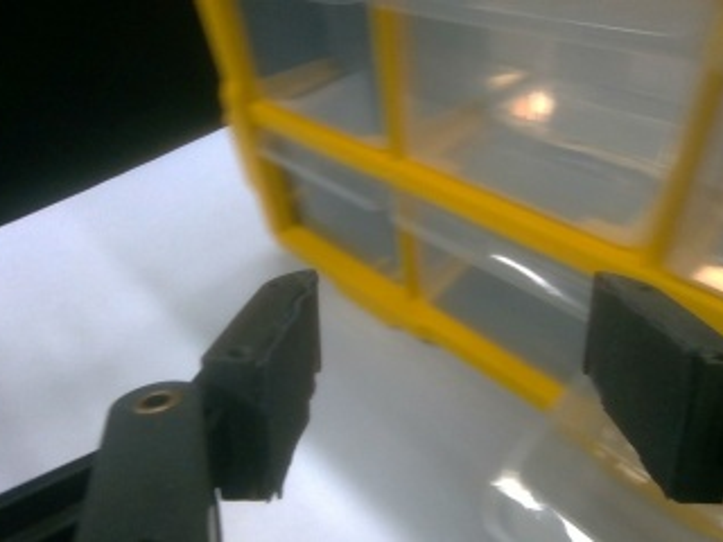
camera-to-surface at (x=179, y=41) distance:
49.1 centimetres
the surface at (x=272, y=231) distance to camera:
36.7 centimetres
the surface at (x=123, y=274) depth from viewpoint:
38.8 centimetres
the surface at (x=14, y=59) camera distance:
42.3 centimetres
